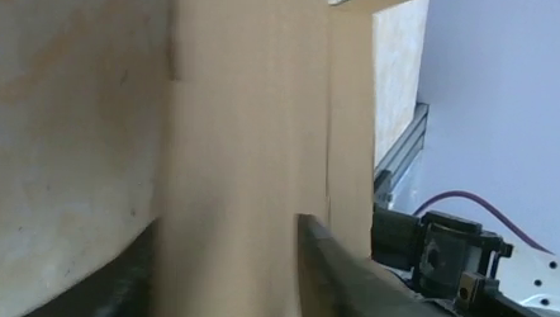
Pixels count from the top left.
Prompt: Can you tell how much farther the camera is from the point at (473,261) than from the point at (152,209)? In cm, please. Just the number.
Response: 27.7

Prompt: Which is the far one, the point at (480,90) or the point at (42,93)?
Response: point at (480,90)

Prompt: What distance separates the point at (10,114) from the camera? In cm, please. Just the number.
Response: 18.3

Prompt: distance camera the point at (60,20)
In cm, please. Just the number.
Response: 19.4

Prompt: Tell me how far into the scene the point at (532,99) sits, measured from the camera. In cm, please. Just the number.
Response: 80.1

Prompt: What's the spatial distance between the point at (480,90) and the point at (10,114)? In cm, please. Just the number.
Response: 75.3

Prompt: need distance the point at (532,99) to the point at (60,20)
In cm, please. Just the number.
Response: 74.8

